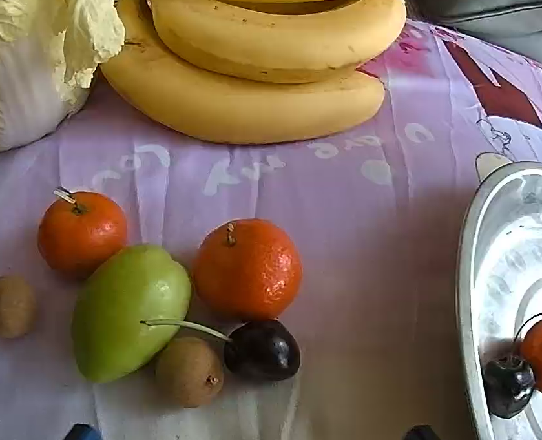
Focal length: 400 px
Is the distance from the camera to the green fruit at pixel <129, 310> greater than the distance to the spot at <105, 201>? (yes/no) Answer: no
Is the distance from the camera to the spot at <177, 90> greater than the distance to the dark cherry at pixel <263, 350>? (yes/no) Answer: yes
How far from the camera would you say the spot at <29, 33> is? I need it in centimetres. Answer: Roughly 12.7 cm.
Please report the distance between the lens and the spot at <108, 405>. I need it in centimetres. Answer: Estimated at 12.7 cm.
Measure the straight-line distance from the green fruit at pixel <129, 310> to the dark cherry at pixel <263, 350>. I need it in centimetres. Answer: Looks like 4.8 cm.
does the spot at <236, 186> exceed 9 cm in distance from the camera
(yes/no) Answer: yes
